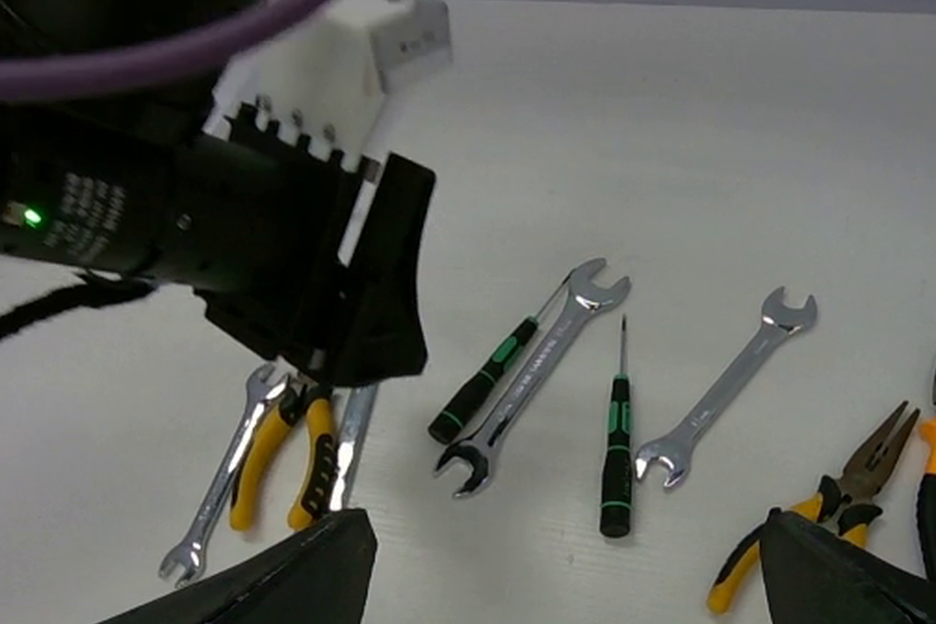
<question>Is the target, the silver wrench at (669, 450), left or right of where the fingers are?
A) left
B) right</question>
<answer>B)</answer>
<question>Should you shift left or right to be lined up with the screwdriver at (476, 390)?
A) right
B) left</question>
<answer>B)</answer>
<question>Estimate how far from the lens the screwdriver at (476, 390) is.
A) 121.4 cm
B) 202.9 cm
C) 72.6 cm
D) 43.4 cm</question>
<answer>D)</answer>
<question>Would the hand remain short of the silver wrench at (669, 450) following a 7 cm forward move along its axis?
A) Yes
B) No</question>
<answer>A)</answer>
